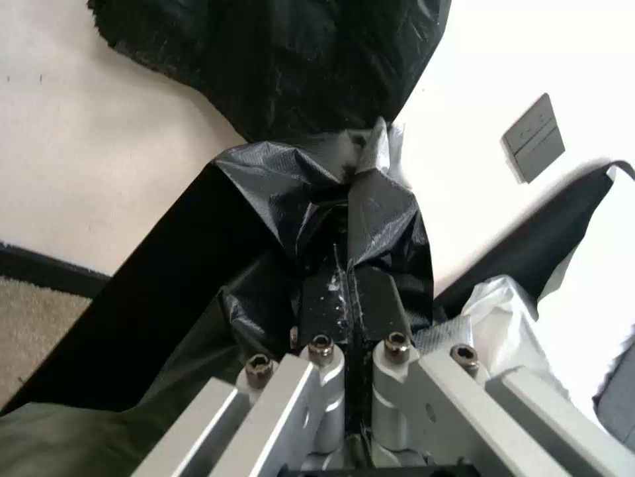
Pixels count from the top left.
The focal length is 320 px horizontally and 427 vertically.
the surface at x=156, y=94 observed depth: 42 centimetres.
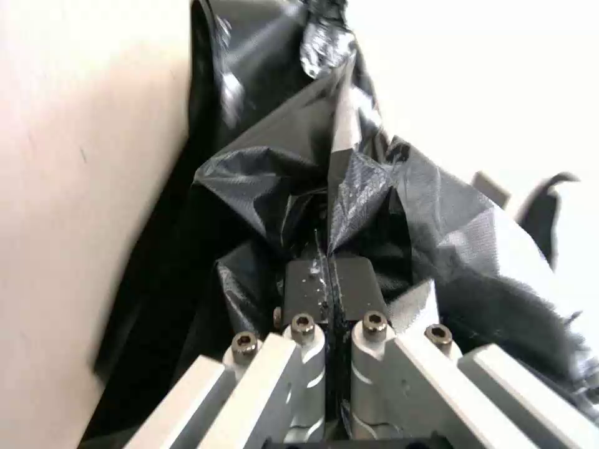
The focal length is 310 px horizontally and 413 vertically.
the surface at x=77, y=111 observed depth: 21 centimetres.
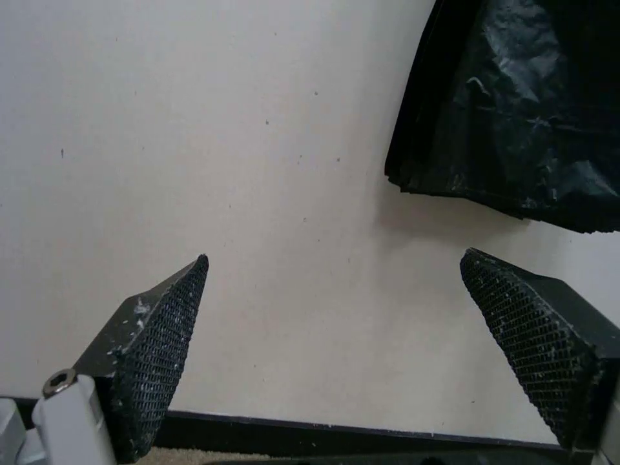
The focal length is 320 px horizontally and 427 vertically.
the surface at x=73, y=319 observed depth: 47 centimetres.
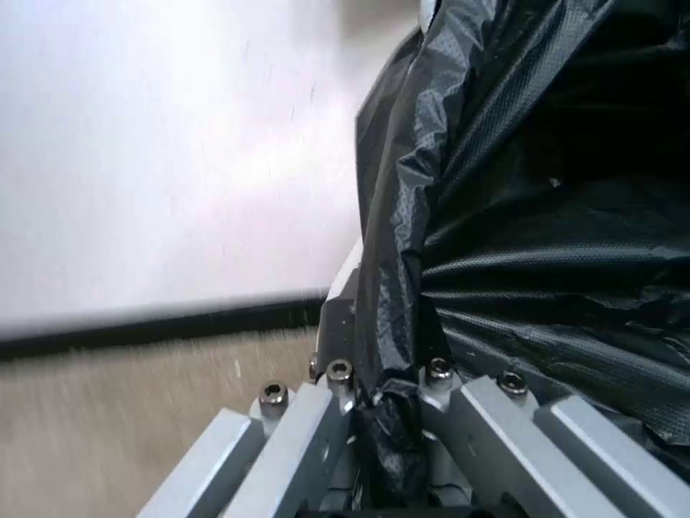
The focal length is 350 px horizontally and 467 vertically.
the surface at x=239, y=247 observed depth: 50 centimetres.
